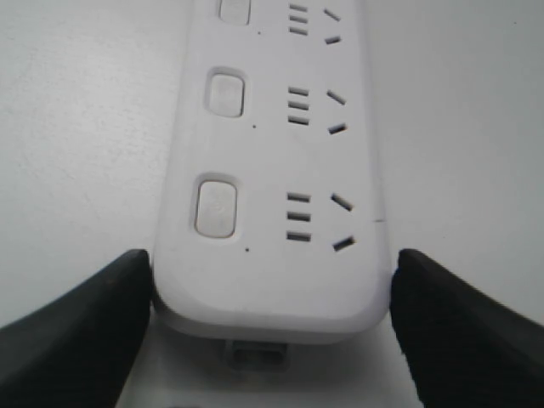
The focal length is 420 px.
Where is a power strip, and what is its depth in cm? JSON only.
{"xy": [270, 251], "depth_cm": 12.0}
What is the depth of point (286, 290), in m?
0.116
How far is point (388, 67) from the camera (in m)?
0.215
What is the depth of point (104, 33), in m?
0.178
